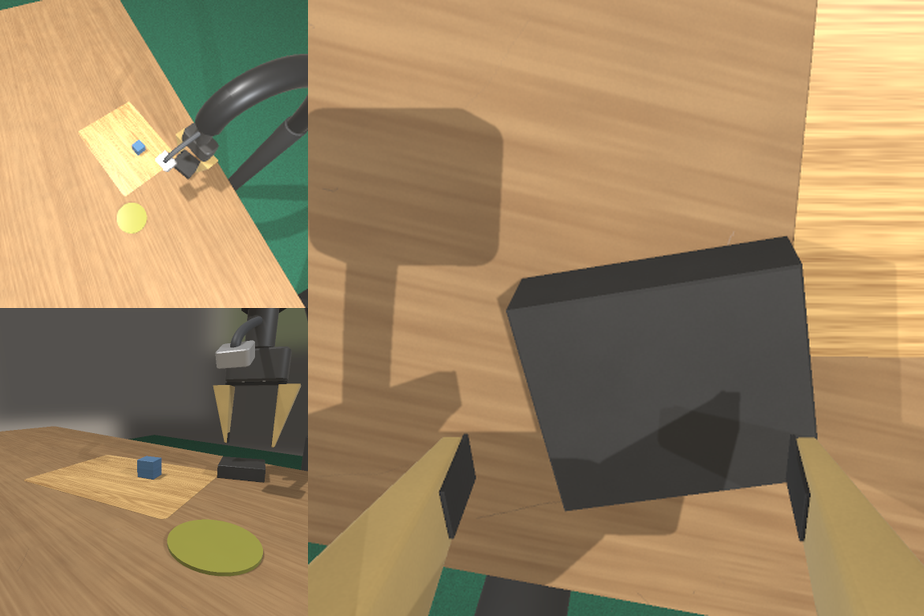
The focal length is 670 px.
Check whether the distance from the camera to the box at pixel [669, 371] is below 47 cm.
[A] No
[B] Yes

[B] Yes

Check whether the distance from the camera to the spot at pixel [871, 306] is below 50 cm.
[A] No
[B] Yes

[B] Yes

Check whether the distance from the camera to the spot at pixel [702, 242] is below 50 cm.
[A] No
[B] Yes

[B] Yes

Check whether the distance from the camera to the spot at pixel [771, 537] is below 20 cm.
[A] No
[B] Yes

[A] No

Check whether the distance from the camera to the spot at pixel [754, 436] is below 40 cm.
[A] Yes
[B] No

[A] Yes

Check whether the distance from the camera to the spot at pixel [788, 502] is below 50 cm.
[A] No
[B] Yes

[B] Yes

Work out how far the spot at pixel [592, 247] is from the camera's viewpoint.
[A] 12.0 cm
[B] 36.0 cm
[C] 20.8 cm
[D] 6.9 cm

[C] 20.8 cm

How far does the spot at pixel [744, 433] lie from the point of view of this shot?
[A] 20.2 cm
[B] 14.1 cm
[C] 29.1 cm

[A] 20.2 cm

